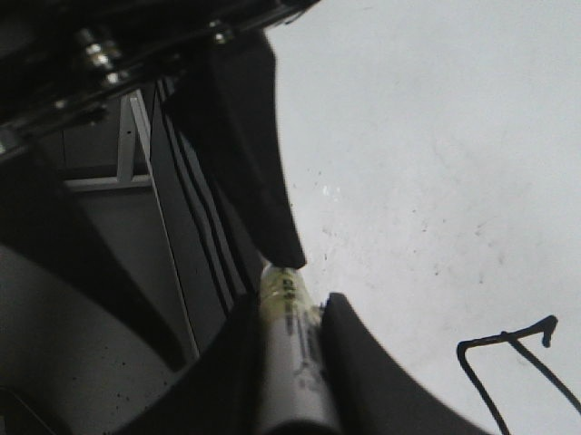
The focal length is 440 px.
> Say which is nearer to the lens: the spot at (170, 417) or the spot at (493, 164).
the spot at (170, 417)
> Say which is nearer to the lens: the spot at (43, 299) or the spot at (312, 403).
the spot at (312, 403)
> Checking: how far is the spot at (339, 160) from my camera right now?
11.8 inches
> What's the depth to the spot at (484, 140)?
10.4 inches
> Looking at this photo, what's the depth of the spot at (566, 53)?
10.3 inches
